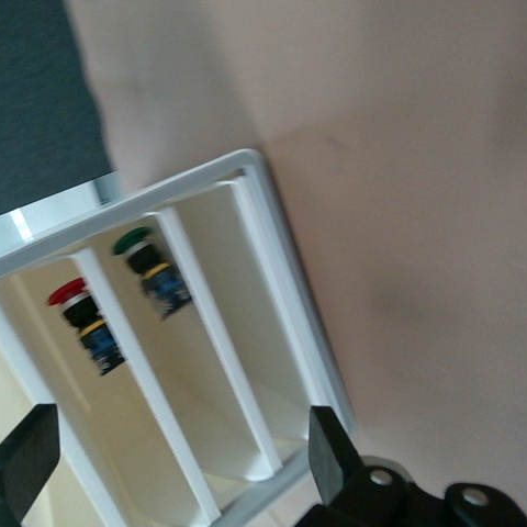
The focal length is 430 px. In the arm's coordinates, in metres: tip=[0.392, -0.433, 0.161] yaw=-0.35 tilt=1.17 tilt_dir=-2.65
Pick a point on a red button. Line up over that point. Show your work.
Red button: pixel (81, 318)
Where the gripper would land: (457, 253)
Offset right in the image ≈ -0.156 m
Offset up in the image ≈ -0.108 m
Image right, in the arm's axes = (cos(yaw), sin(yaw)) = (cos(-0.35), sin(-0.35)) = (0.939, -0.343)
Image up, in the arm's axes = (-sin(yaw), cos(yaw)) = (0.343, 0.939)
Move = offset right × image right + offset up × image up = -0.156 × (0.939, -0.343) + (-0.108) × (0.343, 0.939) = (-0.184, -0.048) m
New position = tip + move = (0.392, -0.433) + (-0.184, -0.048) = (0.208, -0.481) m
Length of the move = √((-0.184)² + (-0.048)²) = 0.190 m
Lined up to begin with (within 0.02 m)? 0.190 ≥ 0.02, so no
